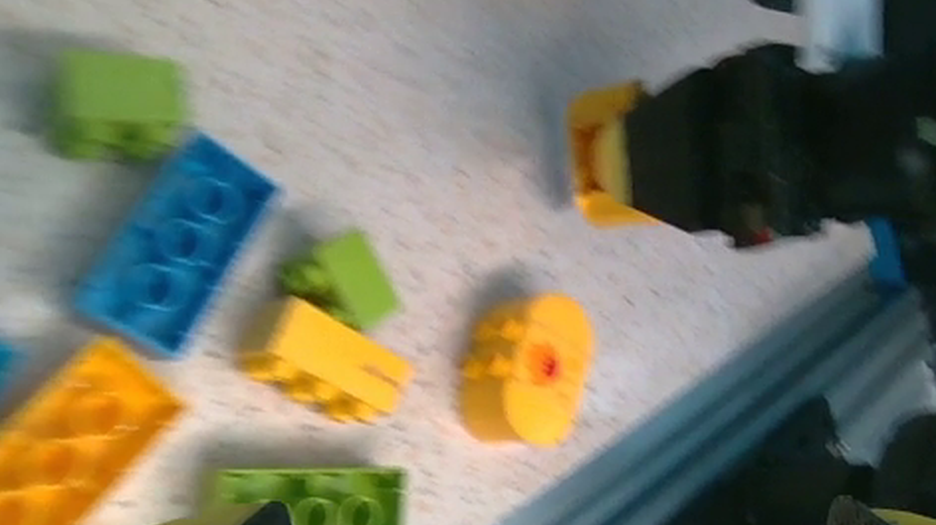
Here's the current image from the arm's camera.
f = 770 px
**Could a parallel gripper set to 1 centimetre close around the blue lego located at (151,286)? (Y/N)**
N

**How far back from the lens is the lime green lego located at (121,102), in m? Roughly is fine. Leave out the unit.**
0.21

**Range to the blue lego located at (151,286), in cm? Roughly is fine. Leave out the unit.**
22

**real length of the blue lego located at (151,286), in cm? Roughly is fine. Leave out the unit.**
6

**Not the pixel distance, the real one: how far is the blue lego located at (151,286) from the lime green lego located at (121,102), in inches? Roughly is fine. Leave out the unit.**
2

